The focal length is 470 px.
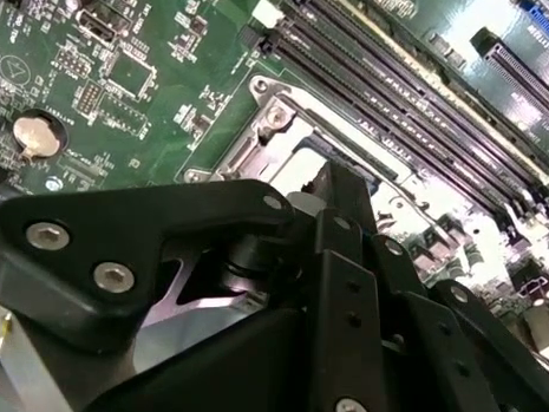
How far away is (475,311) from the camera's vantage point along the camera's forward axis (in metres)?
0.113

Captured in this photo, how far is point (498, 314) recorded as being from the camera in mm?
257

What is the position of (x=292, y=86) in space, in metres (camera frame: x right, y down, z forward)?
(0.007, -0.049, 0.193)

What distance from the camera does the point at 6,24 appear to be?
0.631 ft

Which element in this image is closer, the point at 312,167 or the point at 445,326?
the point at 445,326

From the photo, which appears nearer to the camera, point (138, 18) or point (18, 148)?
point (138, 18)

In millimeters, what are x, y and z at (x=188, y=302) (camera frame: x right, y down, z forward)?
(-19, 22, 105)

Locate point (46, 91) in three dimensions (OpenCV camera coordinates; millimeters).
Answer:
(-97, -49, 207)

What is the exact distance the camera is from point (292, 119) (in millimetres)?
196

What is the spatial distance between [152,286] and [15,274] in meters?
0.020

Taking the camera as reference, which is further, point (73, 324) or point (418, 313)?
point (418, 313)

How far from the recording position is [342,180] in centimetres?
14.9

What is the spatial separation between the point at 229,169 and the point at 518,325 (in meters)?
0.179

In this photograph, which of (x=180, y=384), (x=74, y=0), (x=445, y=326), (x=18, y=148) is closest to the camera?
(x=180, y=384)

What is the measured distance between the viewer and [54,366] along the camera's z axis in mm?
71

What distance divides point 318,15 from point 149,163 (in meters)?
0.103

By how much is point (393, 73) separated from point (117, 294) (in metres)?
0.146

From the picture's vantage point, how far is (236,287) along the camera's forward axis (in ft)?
0.368

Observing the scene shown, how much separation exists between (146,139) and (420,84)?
0.122m

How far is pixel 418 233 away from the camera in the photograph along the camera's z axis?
23.1cm

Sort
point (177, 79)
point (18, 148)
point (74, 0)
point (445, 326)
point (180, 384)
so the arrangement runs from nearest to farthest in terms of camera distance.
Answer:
1. point (180, 384)
2. point (445, 326)
3. point (74, 0)
4. point (177, 79)
5. point (18, 148)

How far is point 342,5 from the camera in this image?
144 millimetres

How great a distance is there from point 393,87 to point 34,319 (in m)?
0.156
